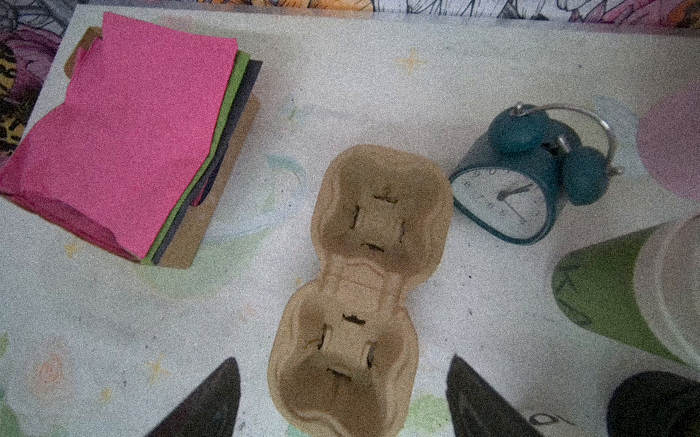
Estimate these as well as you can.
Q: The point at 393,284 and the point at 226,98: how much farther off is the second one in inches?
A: 1.3 inches.
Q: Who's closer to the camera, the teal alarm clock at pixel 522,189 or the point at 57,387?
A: The teal alarm clock at pixel 522,189.
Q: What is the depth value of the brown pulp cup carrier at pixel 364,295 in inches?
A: 7.2 inches.
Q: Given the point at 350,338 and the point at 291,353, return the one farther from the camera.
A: The point at 350,338.
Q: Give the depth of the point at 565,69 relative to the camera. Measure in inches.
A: 10.2 inches.
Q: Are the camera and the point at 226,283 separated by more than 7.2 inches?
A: Yes.
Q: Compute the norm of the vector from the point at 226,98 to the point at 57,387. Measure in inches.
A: 14.2 inches.
